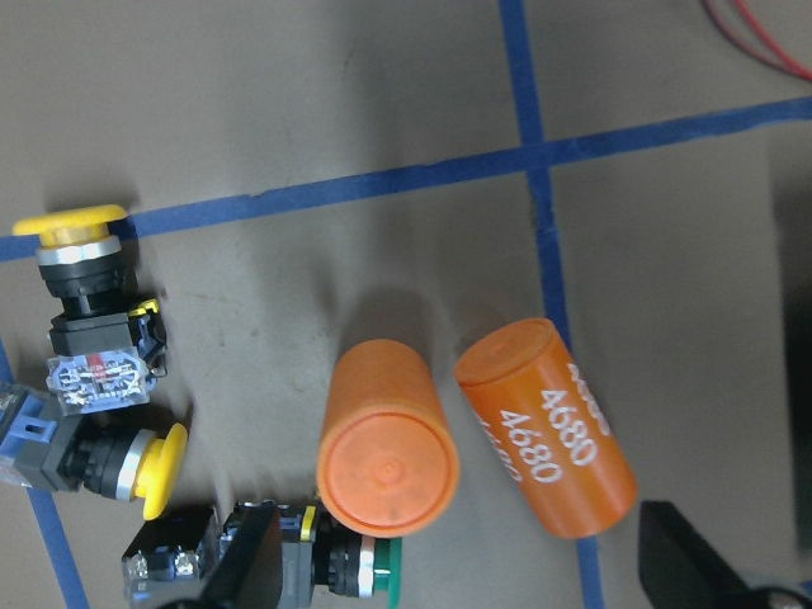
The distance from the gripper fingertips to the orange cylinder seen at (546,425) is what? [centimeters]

~7 centimetres

